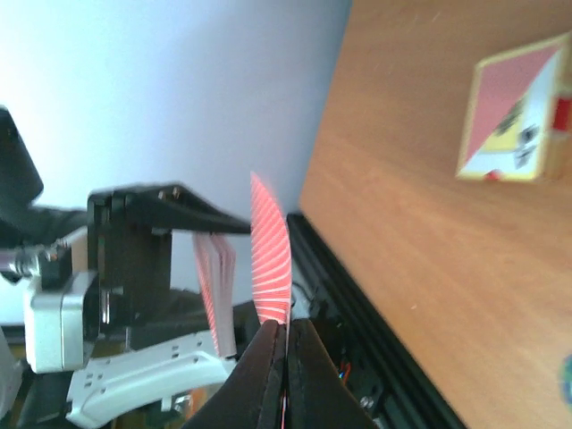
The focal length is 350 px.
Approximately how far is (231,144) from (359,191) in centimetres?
26.8

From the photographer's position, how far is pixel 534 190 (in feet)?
0.80

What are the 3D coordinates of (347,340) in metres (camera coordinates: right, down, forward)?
(0.076, 0.159, 0.440)

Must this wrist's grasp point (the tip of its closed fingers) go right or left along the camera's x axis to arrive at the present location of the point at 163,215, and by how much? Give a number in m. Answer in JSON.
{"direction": "left", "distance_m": 0.079}

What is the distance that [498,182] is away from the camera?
10.68 inches

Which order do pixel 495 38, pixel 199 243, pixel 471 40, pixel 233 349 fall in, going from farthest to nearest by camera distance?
pixel 471 40, pixel 495 38, pixel 199 243, pixel 233 349

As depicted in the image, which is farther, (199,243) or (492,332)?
(492,332)

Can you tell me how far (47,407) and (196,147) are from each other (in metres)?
0.41

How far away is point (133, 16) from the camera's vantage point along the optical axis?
1.635 feet

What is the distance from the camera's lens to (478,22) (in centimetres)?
30.3

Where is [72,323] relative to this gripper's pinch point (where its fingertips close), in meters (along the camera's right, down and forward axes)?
(-0.106, 0.020, 0.075)

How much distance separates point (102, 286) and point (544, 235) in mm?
297

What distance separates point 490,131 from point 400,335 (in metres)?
0.21

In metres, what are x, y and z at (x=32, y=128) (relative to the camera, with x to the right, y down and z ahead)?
(-0.388, -0.131, 0.529)

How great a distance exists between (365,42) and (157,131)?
352mm

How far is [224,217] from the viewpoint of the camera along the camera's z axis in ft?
0.78

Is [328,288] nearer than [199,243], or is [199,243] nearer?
[199,243]

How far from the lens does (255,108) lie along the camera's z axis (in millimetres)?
602

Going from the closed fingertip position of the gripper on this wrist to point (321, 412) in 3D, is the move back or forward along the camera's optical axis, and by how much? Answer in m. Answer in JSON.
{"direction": "back", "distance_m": 0.045}

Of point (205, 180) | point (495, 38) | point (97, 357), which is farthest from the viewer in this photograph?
point (205, 180)

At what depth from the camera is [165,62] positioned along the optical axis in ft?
1.76

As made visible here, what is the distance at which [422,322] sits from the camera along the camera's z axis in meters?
0.33

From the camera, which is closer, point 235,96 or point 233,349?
point 233,349

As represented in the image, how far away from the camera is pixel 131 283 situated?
0.24 meters

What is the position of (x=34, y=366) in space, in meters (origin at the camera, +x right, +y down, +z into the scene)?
(-0.125, 0.076, 0.171)

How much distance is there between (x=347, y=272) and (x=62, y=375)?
36.9 cm

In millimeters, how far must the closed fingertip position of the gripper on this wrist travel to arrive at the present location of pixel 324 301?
428
